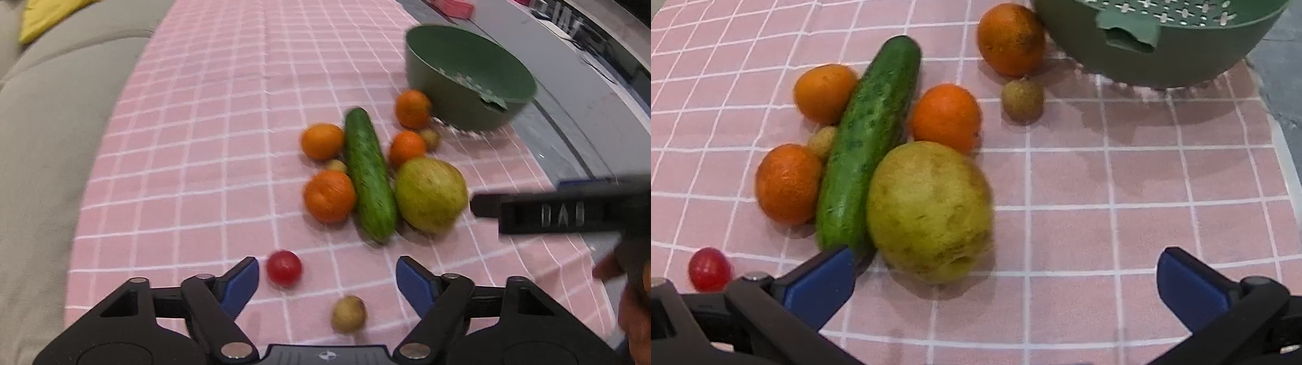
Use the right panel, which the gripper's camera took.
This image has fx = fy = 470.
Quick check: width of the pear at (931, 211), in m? About 0.060 meters
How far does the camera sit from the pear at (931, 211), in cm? About 19.3 centimeters
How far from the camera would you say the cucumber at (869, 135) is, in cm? About 24.6 centimeters
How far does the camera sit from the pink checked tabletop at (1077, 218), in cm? About 25.0 centimeters
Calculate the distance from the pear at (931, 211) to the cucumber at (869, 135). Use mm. About 75 millimeters
